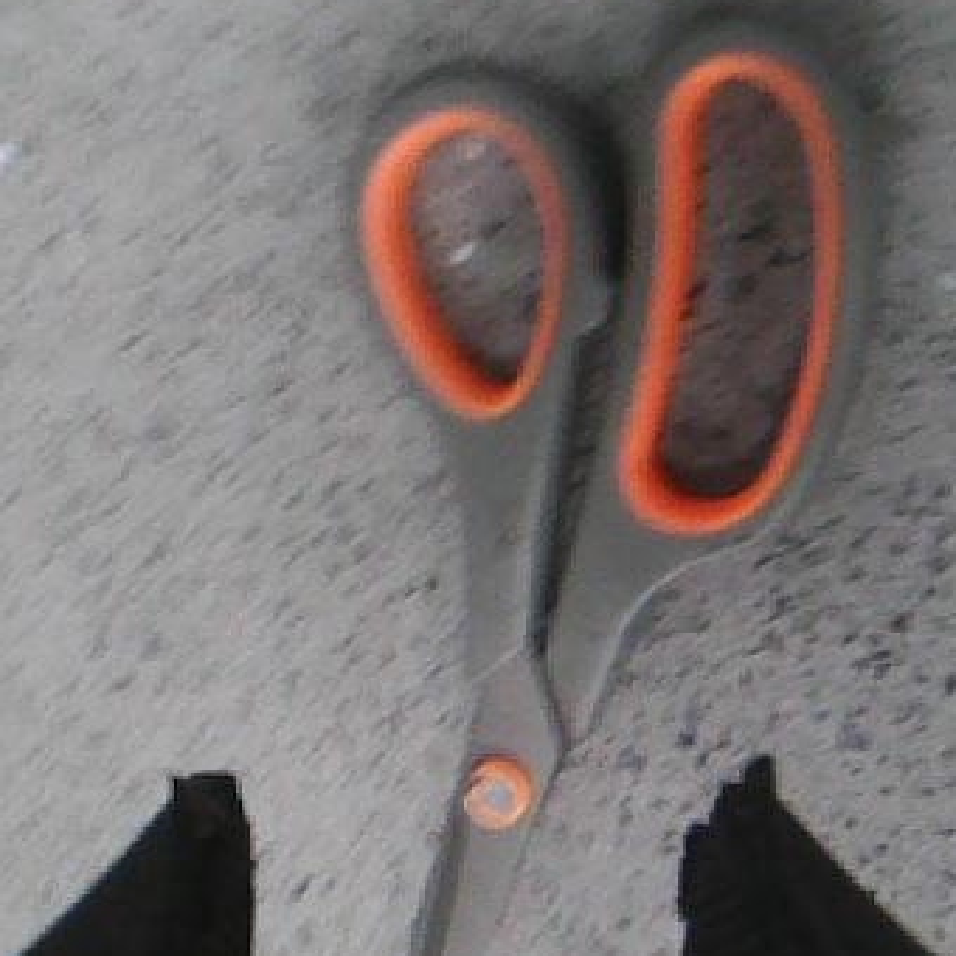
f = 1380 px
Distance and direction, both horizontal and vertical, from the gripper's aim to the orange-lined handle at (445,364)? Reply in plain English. Shift it 0.003 meters to the left and 0.016 meters up.
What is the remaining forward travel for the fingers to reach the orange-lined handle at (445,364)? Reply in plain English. 0.106 meters from the fingertips.
